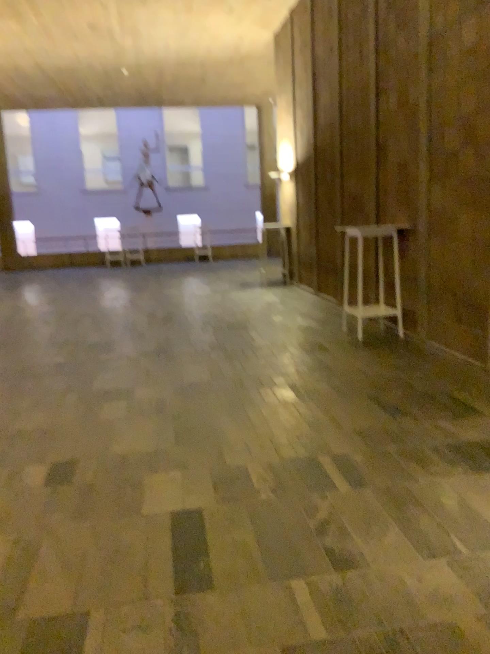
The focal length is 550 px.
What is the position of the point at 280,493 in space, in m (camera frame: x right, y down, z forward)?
(0.19, 0.87, 2.75)

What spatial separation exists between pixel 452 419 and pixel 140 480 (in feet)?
6.72

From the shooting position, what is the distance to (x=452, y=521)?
2441mm

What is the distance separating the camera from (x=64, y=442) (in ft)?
11.6

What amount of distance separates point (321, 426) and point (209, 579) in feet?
5.38

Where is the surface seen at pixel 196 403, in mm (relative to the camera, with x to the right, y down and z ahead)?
(-357, 631, 4121)

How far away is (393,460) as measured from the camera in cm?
306

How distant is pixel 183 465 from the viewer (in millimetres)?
3119

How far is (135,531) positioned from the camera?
246 centimetres

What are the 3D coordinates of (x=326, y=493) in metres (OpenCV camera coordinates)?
(0.41, 0.86, 2.73)

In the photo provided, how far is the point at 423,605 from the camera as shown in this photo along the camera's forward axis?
6.28 feet

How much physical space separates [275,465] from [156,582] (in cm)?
111

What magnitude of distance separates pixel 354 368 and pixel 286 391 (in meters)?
0.85

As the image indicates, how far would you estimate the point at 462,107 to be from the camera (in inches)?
182

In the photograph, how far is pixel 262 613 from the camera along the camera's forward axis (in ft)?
6.30

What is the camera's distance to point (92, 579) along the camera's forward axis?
214 cm

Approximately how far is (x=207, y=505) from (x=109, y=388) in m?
2.14

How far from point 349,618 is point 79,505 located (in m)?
1.45
